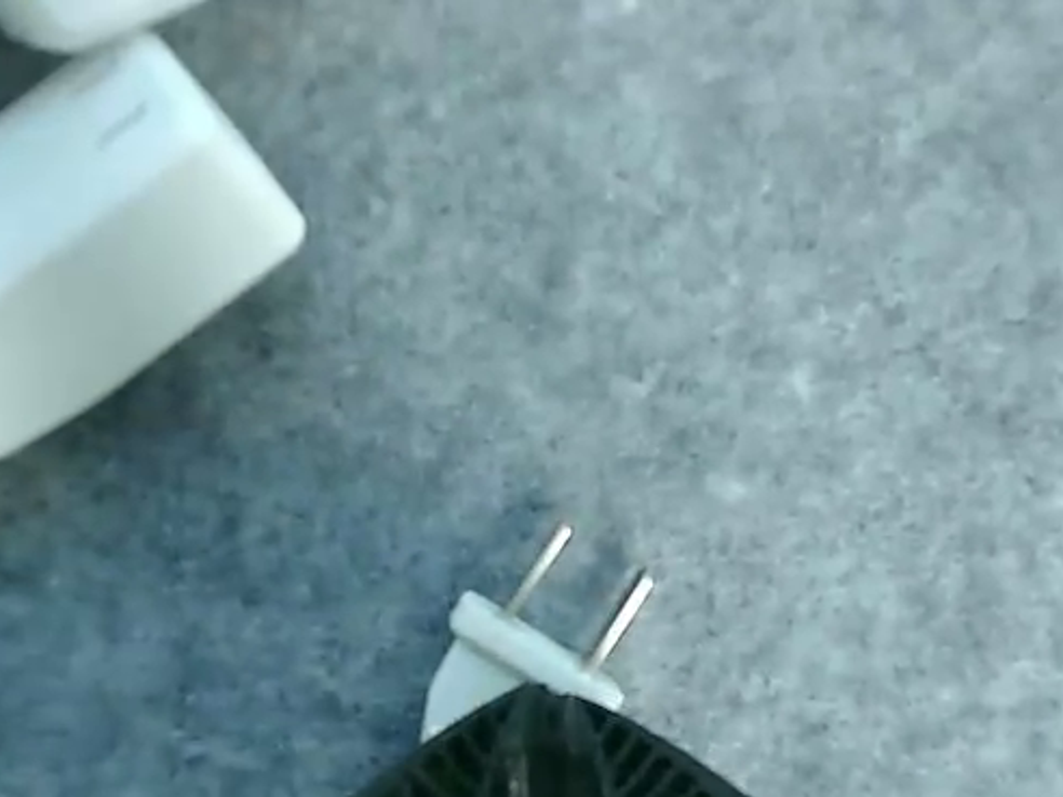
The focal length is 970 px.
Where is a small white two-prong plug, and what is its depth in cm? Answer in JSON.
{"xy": [500, 653], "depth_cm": 13.1}
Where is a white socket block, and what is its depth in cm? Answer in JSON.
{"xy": [111, 210], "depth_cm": 10.6}
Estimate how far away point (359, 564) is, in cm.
13.5
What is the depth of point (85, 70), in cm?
10.8
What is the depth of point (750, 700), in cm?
13.8
